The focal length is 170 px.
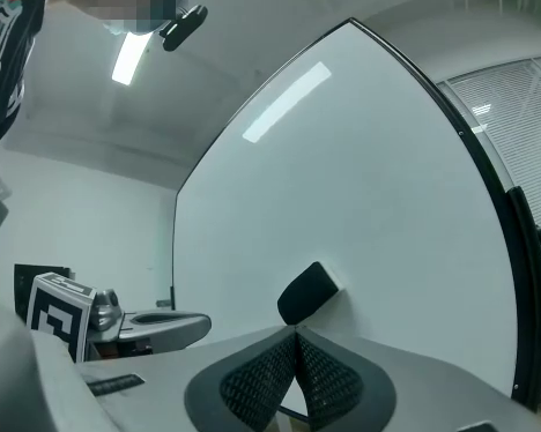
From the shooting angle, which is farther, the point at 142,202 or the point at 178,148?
the point at 178,148

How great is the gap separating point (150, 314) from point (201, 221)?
467 millimetres

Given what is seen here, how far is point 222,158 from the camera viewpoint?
23.68 inches

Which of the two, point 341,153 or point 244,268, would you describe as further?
point 244,268

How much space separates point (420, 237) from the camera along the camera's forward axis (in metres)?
0.155

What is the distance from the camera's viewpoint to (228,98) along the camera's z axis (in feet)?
6.831

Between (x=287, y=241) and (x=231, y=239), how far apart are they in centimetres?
19.2

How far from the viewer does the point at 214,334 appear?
44.7 centimetres

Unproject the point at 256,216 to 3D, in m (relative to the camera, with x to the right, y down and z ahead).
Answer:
(-0.032, 0.001, 0.385)

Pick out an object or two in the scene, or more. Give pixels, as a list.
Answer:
- point (298, 335)

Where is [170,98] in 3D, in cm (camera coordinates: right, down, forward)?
(-131.8, -151.9, 196.3)

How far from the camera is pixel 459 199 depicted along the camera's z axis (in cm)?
12.8

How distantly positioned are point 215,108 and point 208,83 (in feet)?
1.113

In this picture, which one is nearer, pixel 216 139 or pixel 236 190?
pixel 236 190

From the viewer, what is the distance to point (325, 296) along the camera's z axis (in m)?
0.198

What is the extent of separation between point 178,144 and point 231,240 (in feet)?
8.786

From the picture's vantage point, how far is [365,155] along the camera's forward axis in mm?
227

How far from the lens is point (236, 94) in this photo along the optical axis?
203.8 centimetres
